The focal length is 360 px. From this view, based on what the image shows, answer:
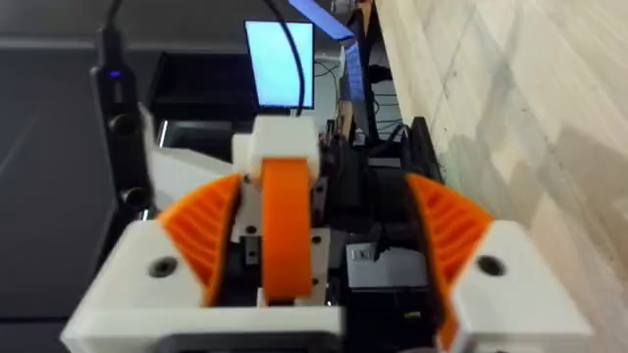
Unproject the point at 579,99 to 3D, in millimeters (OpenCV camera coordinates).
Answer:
(145, -40, 200)

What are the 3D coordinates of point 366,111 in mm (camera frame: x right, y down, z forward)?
(116, -144, 861)

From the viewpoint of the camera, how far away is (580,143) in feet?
0.654

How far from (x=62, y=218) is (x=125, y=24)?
6.233ft

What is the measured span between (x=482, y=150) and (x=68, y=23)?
3989mm

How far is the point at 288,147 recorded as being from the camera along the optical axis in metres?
0.173

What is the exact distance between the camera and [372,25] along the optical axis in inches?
35.05

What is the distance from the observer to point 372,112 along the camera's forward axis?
2.814ft

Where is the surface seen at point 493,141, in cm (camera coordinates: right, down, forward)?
(14.2, -2.4, 29.1)

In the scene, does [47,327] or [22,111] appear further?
[22,111]

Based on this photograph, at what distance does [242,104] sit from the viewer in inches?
133.01

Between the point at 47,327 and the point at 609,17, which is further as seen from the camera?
the point at 47,327

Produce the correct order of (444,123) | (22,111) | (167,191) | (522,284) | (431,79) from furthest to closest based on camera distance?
(22,111), (431,79), (444,123), (167,191), (522,284)

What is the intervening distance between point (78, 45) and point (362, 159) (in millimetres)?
3919

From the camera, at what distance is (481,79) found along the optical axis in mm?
311

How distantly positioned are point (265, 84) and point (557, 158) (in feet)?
6.717

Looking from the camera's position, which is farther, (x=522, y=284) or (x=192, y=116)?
(x=192, y=116)

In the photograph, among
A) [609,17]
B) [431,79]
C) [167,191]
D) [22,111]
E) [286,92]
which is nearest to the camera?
[609,17]

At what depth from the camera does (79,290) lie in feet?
7.834

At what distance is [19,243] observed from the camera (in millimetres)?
2532

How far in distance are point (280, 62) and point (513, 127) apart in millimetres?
1845

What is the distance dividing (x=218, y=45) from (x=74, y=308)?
252.8 centimetres

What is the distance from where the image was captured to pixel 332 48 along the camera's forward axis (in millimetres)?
2556
